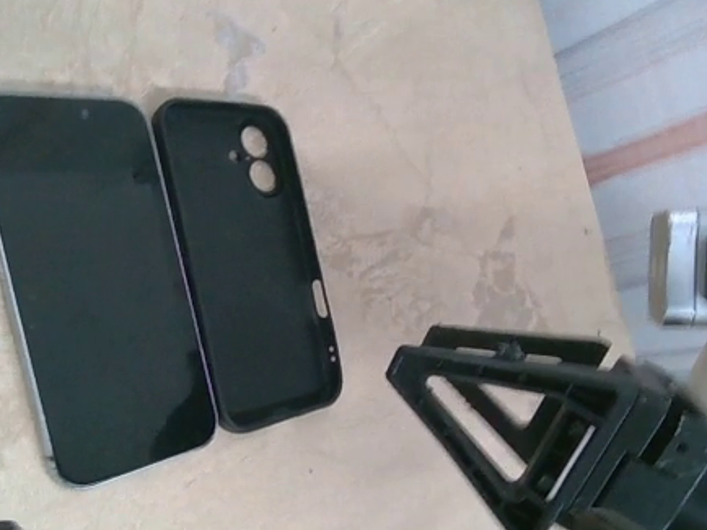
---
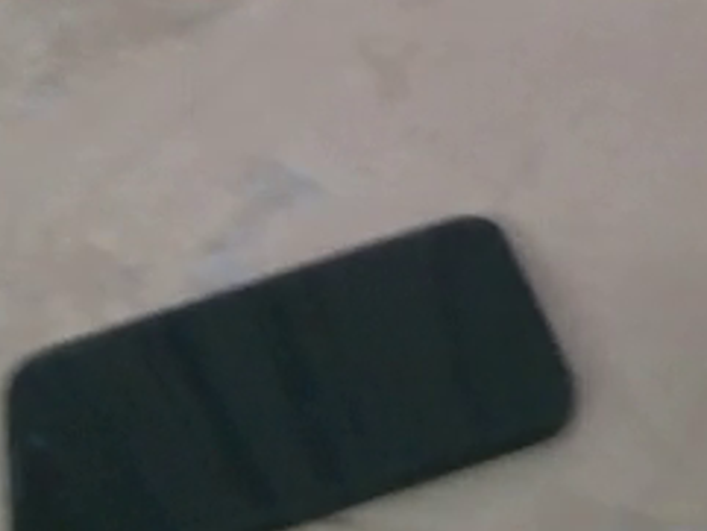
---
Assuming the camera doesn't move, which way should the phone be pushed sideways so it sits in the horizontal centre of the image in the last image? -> right
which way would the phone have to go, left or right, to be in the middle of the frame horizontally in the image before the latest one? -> right
